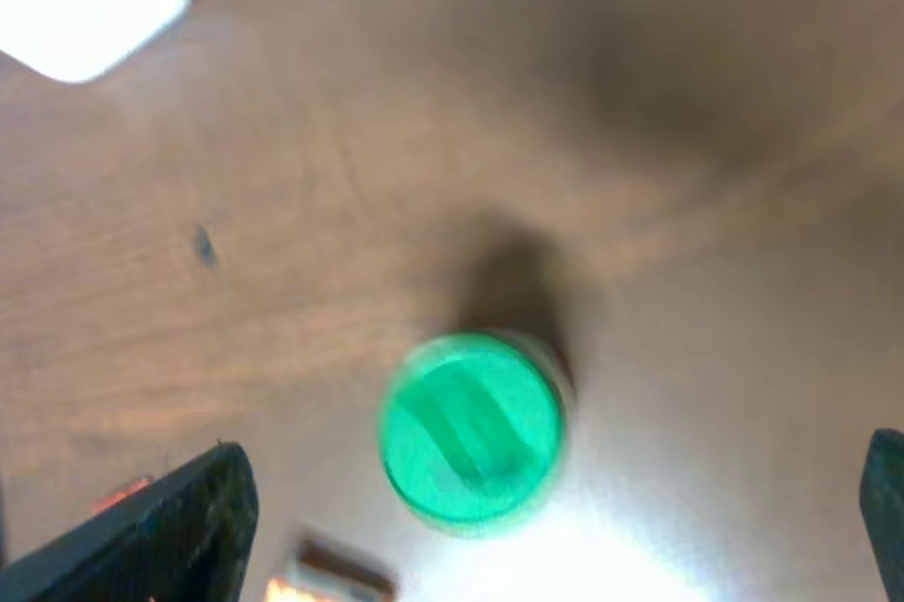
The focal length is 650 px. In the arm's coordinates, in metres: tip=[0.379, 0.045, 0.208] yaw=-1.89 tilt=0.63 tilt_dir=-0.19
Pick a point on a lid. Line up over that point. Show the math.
Lid: pixel (473, 435)
Where the gripper would land: (588, 421)
Offset right in the picture ≈ -0.040 m
Offset up in the picture ≈ -0.001 m
Picture right, in the arm's axes = (cos(yaw), sin(yaw)) = (cos(-1.89), sin(-1.89)) = (-0.314, -0.949)
Picture up, in the arm's axes = (-sin(yaw), cos(yaw)) = (0.949, -0.314)
Move = offset right × picture right + offset up × picture up = -0.040 × (-0.314, -0.949) + (-0.001) × (0.949, -0.314) = (0.012, 0.038) m
Goal = tip + move = (0.379, 0.045) + (0.012, 0.038) = (0.391, 0.083) m
Length of the move = √(0.012² + 0.038²) = 0.040 m
Lined up to begin with (within 0.02 m)? 0.040 ≥ 0.02, so no
